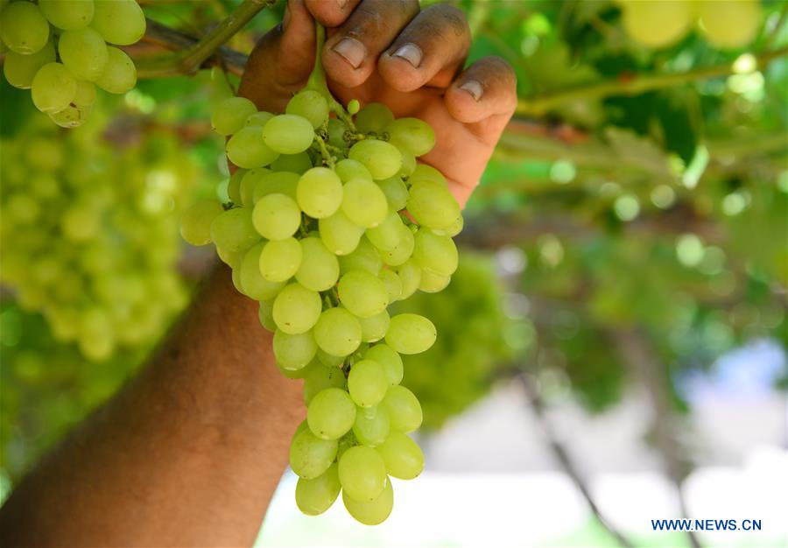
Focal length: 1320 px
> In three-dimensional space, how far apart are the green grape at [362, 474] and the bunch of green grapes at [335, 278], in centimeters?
8.6 cm.
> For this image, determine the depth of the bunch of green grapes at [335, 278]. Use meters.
0.579 m.
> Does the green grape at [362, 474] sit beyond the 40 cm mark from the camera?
Yes.
